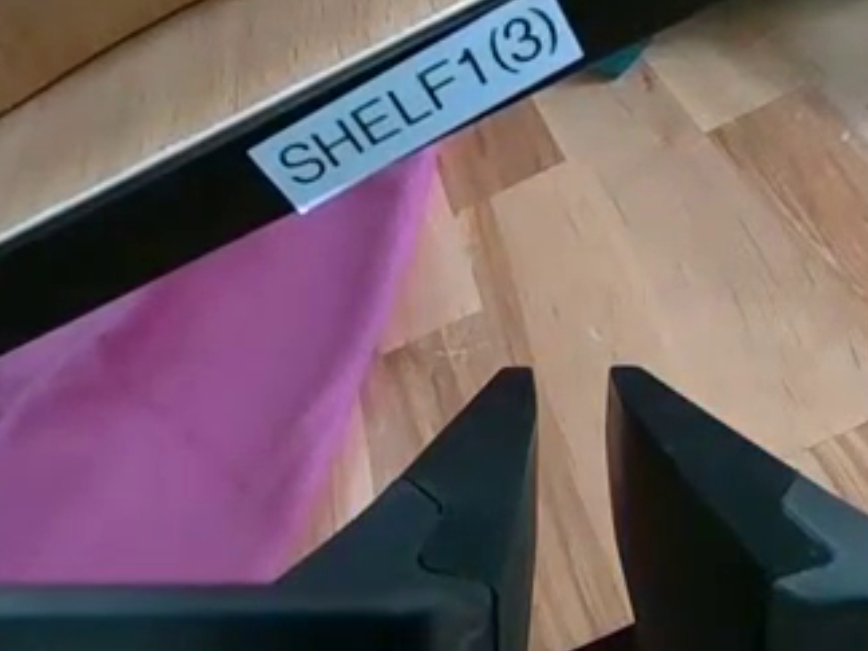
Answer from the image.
Question: Estimate the physical length of the white tag seen at (513, 49) from the picture. Report lengths in centimetres.
Answer: 3.2

Question: What's the camera's distance to the white tag seen at (513, 49)? Report lengths in centimetres.
Answer: 8.2

